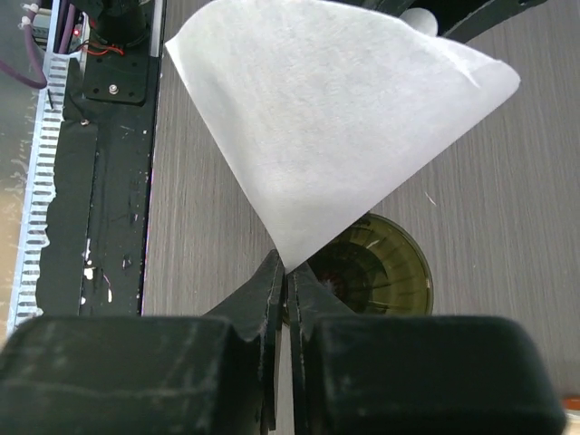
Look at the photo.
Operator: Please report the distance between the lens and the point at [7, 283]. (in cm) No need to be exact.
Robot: 37 cm.
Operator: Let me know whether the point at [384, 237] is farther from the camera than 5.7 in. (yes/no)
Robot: Yes.
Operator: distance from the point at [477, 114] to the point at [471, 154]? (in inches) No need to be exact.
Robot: 18 in.
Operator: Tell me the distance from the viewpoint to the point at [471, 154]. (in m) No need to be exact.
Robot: 0.53 m.
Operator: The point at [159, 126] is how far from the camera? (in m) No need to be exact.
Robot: 0.44 m.
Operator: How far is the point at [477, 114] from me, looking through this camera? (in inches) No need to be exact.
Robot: 5 in.
